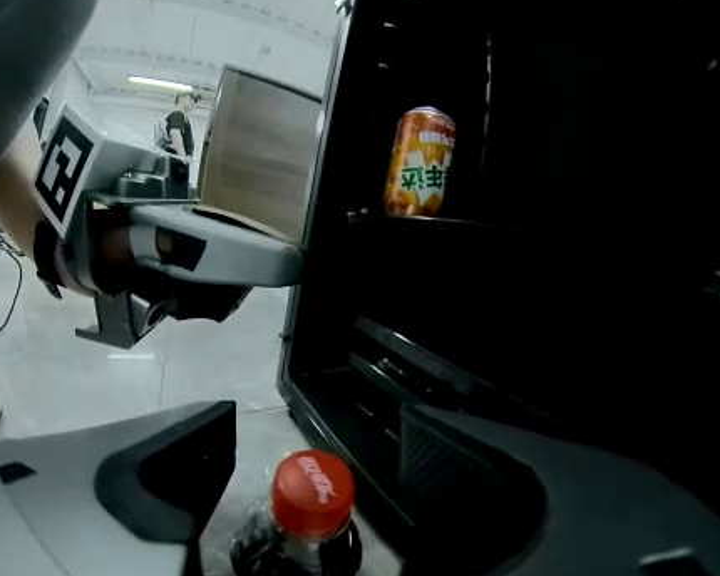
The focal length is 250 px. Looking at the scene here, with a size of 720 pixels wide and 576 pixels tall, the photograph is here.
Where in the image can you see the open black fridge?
(540, 273)

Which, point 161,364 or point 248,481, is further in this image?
point 161,364

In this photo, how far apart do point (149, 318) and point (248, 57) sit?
4.887 meters

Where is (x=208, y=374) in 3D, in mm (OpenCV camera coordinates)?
(-232, 138, 338)

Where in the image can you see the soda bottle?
(293, 546)

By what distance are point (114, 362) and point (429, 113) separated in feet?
1.754

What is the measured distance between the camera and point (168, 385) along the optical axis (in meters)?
0.280

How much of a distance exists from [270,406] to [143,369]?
20.9 cm

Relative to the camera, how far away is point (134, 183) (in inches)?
4.11

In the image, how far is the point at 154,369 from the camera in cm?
30.1

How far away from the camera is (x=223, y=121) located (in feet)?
2.090

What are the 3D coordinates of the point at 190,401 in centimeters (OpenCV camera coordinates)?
(-22.0, 15.3, 27.1)

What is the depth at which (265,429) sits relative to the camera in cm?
27.2

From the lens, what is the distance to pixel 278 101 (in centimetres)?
70.4

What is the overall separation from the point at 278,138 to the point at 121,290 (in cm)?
82.2

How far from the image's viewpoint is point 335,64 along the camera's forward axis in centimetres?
22.4

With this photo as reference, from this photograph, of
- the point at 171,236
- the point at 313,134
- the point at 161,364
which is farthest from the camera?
the point at 313,134

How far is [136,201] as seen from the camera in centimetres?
10.0

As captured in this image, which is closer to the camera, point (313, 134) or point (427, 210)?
point (427, 210)

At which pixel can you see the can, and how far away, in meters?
(419, 163), 0.225 meters
